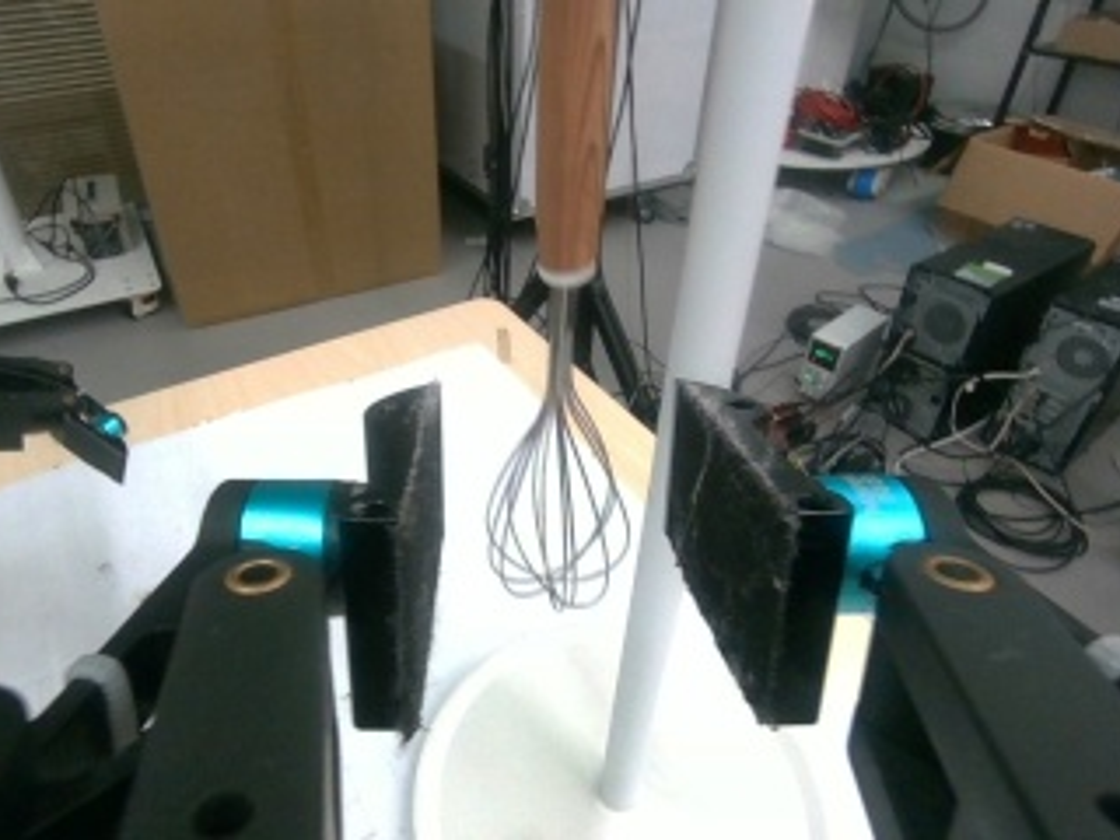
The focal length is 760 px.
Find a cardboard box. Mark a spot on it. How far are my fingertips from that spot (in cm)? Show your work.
Where the fingertips would meet: at (540, 462), depth ≈ 11.2 cm
Cardboard box: at (274, 92), depth ≈ 176.7 cm
Forward = object depth - fingertip depth = 176.7 - 11.2 = 165.5 cm
Right of the fingertips ≈ -48.8 cm
Down from the fingertips ≈ -76.5 cm
Total distance = √(forward² + right² + down²) = √(165.5² + (-48.8)² + (-76.5)²) = 188.7 cm
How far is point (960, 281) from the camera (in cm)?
141.7
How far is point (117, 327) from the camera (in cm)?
199.1
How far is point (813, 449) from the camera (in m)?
1.55
